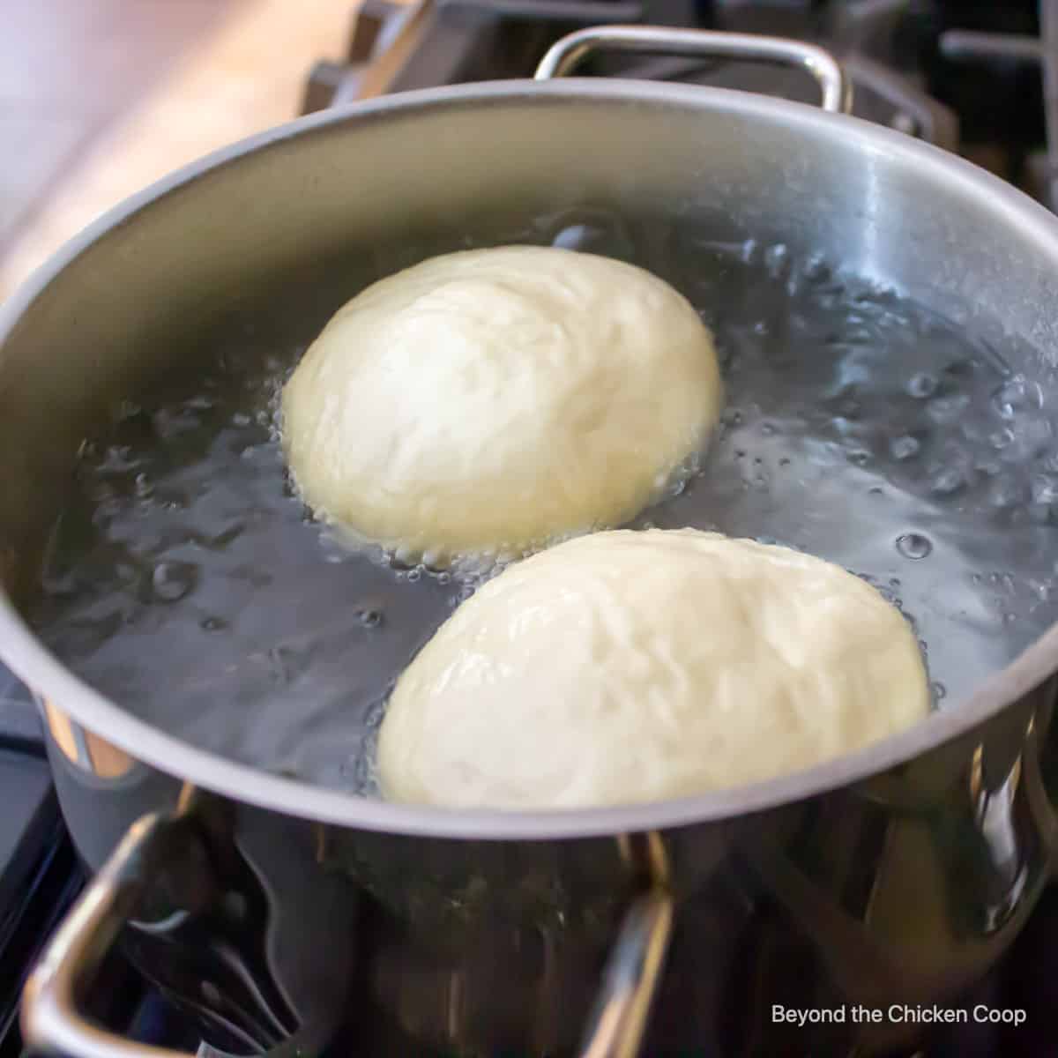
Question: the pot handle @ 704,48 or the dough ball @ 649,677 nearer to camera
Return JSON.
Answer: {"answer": "dough ball"}

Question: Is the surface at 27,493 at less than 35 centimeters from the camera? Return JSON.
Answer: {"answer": false}

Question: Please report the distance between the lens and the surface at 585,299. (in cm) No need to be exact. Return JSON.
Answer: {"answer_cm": 57}

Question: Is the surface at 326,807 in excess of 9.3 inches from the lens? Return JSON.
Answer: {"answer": true}

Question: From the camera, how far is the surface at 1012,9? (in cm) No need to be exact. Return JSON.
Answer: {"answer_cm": 76}

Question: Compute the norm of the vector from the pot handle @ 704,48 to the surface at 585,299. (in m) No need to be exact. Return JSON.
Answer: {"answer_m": 0.09}

